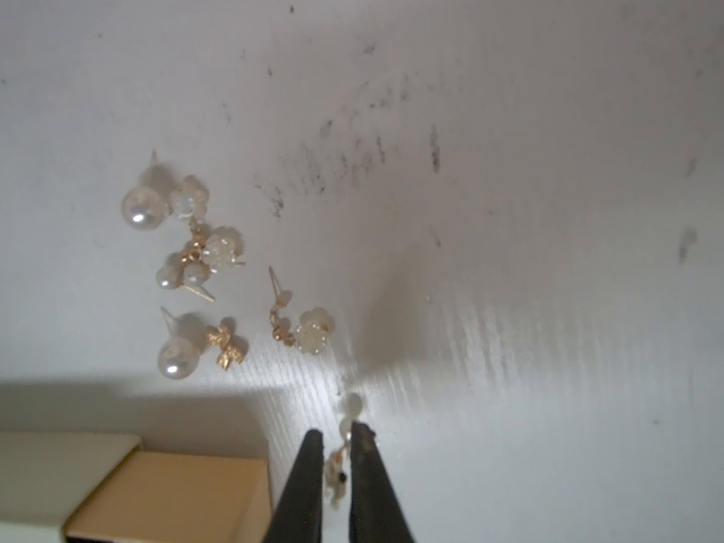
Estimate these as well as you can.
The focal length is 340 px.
Question: Taking the single earring at pixel (x=337, y=471) as the fixed target, in which direction, right or left, must the earrings at pixel (x=200, y=267) travel within the frame?
Answer: Right.

Question: which way does the single earring at pixel (x=337, y=471) move in the image to get to the earrings at pixel (x=200, y=267), up or down?
Answer: Up.

